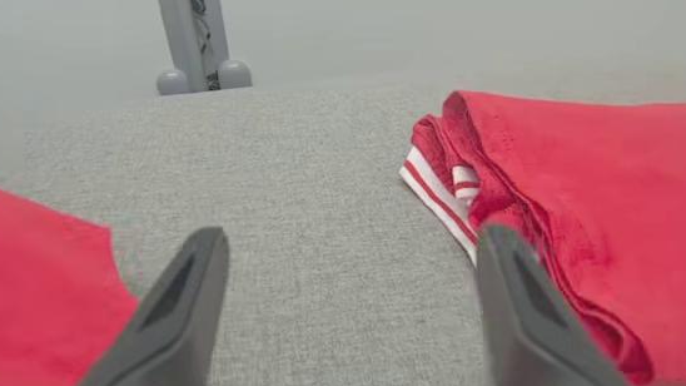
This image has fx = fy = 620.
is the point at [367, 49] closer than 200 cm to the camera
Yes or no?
yes
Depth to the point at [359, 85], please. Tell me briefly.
I'd say 42.1 cm.
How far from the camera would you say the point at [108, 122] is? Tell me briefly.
Depth: 38.5 cm.
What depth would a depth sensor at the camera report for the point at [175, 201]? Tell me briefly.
Close to 30.1 cm.
